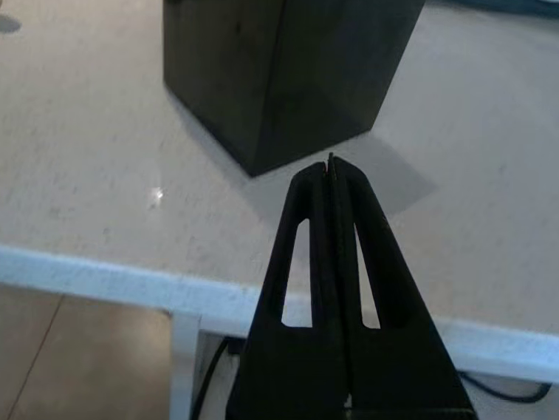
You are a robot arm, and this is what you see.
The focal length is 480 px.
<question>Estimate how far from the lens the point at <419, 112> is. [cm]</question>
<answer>44.2 centimetres.</answer>
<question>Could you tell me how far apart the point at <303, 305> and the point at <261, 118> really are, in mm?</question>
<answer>118 millimetres.</answer>
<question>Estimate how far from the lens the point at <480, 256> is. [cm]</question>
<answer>33.8 centimetres.</answer>
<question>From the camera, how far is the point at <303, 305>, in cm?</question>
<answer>29.2 centimetres.</answer>
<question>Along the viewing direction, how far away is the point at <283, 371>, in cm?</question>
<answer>7.4 centimetres.</answer>
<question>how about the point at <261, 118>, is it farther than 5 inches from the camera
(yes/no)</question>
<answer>Yes.</answer>
